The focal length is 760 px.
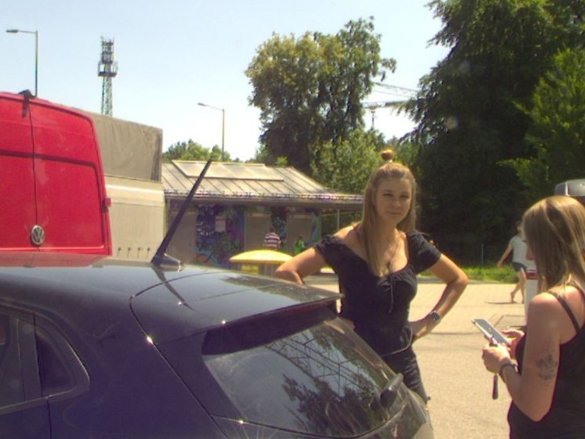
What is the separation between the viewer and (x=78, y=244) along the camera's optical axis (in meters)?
5.70

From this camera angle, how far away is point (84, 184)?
19.1ft

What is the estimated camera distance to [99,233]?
597 cm

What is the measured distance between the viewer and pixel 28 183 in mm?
5253

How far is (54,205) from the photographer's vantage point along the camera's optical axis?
17.9 feet

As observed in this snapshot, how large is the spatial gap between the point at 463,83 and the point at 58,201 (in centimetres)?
5490

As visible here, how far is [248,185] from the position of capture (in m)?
30.0

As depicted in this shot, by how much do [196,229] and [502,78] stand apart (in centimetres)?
3306

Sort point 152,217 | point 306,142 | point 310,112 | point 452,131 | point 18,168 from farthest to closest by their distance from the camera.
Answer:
point 306,142 > point 310,112 > point 452,131 > point 152,217 > point 18,168

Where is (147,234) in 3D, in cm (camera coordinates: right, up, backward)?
(-176, -17, -912)

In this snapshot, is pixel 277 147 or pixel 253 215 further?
pixel 277 147

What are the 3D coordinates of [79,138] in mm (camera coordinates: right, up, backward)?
(-1667, 616, -5826)

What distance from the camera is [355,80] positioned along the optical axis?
2570 inches

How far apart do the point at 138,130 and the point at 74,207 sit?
349cm

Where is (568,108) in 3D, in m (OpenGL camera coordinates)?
(11.02, 4.33, -33.71)

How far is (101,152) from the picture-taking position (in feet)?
20.1

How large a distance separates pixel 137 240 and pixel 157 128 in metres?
1.44

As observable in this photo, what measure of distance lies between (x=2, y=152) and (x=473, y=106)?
49.3m

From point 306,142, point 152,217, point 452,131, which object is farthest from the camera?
point 306,142

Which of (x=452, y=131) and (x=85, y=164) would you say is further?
(x=452, y=131)

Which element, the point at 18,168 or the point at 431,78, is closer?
the point at 18,168

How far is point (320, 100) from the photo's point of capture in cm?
6536

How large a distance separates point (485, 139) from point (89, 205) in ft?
157
